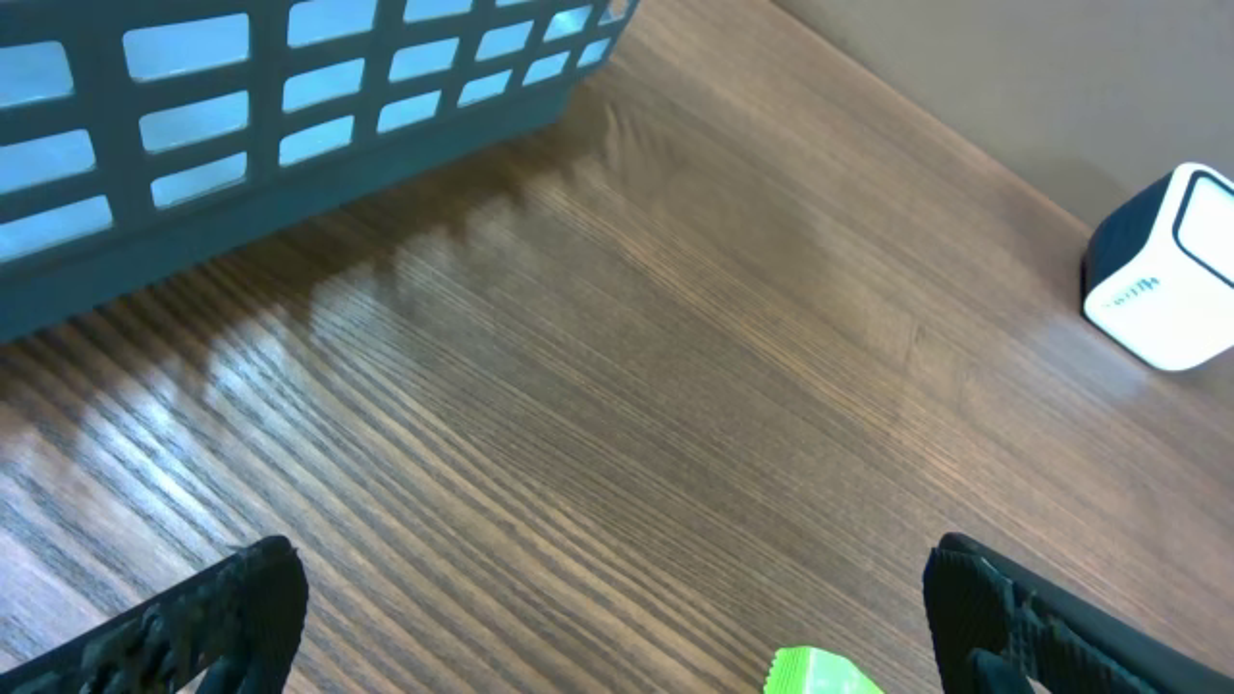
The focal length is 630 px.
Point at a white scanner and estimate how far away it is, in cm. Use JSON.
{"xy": [1167, 290], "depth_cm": 41.0}
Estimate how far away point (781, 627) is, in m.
0.23
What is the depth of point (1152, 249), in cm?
41.0
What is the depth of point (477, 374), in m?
0.24
